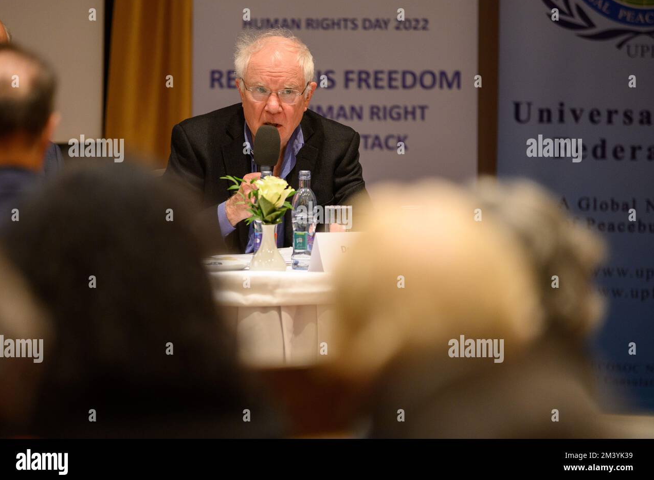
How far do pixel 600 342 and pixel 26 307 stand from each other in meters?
7.13

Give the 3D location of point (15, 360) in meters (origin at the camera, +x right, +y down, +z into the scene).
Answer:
(-0.28, 0.11, 1.25)

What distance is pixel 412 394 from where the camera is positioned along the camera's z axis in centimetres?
146

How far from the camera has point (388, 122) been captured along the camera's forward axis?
8.44 m

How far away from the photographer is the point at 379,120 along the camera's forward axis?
333 inches

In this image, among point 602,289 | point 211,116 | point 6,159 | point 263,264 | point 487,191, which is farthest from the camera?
point 602,289

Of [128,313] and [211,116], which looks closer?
[128,313]

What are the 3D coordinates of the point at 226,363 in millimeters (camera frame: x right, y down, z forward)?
(-91, 111, 1274)

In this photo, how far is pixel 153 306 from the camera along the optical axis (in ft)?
4.12

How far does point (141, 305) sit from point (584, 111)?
721 centimetres

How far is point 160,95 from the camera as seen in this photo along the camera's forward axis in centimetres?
862

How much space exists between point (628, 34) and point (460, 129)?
1.12m

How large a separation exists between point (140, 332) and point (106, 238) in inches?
3.5

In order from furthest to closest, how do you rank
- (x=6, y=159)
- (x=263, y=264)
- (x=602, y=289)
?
(x=602, y=289), (x=263, y=264), (x=6, y=159)

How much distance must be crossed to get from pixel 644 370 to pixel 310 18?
285 cm

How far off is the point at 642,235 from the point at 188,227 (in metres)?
7.27

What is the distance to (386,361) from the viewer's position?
143 centimetres

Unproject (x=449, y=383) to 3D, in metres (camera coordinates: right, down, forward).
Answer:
(0.13, 0.15, 1.45)

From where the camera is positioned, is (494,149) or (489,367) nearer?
(489,367)

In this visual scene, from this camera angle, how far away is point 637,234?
8.27m

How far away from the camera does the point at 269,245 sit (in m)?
4.32

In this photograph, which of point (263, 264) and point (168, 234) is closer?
point (168, 234)

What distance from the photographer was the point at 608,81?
8229mm
